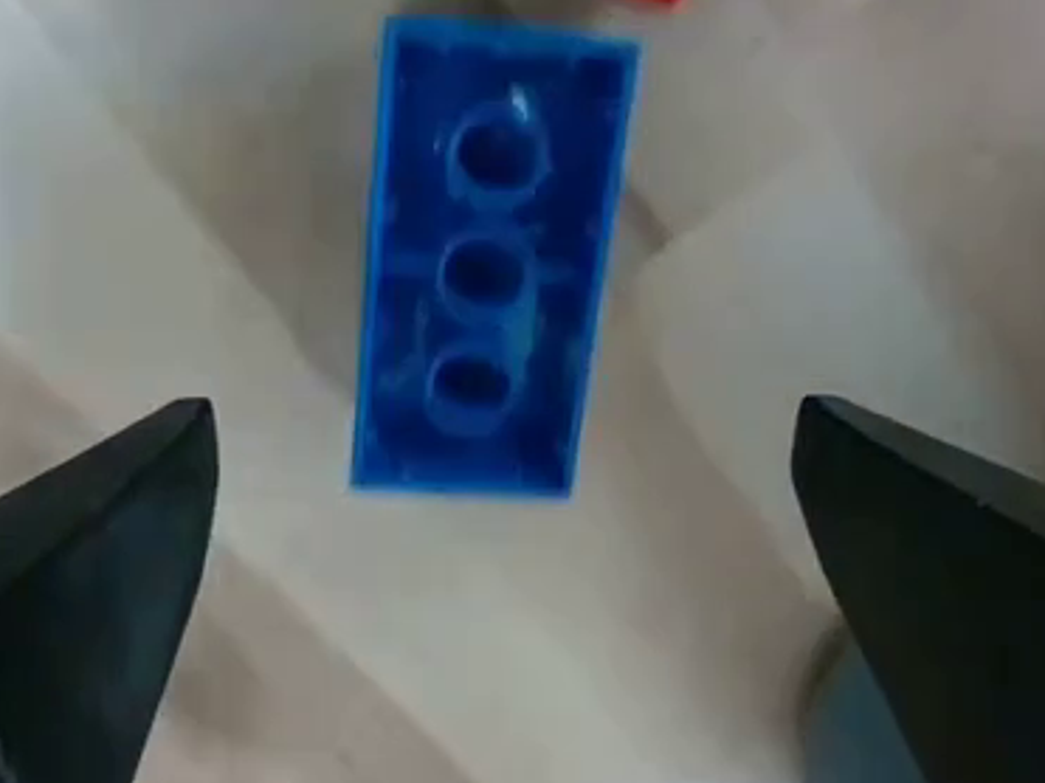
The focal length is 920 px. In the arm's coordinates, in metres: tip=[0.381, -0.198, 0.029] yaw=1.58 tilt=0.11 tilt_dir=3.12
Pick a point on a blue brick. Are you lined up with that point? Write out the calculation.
Blue brick: at (491, 257)
Spot straight below the gripper: (515, 391)
Gap right in the picture ≈ -0.004 m
Gap up in the picture ≈ 0.019 m
Picture right, in the arm's axes = (cos(yaw), sin(yaw)) = (cos(1.58), sin(1.58)) = (-0.009, 1.000)
Picture up, in the arm's axes = (-sin(yaw), cos(yaw)) = (-1.000, -0.009)
Move = gap right × picture right + gap up × picture up = -0.004 × (-0.009, 1.000) + 0.019 × (-1.000, -0.009) = (-0.019, -0.004) m
Target = tip + move = (0.381, -0.198) + (-0.019, -0.004) = (0.362, -0.202) m
Length of the move = √((-0.019)² + (-0.004)²) = 0.019 m
Lined up (within 0.02 m)? 0.019 < 0.02, so yes
